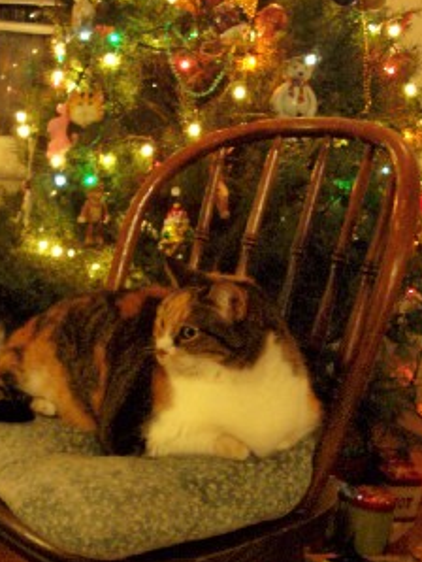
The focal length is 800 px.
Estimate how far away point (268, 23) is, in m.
1.665
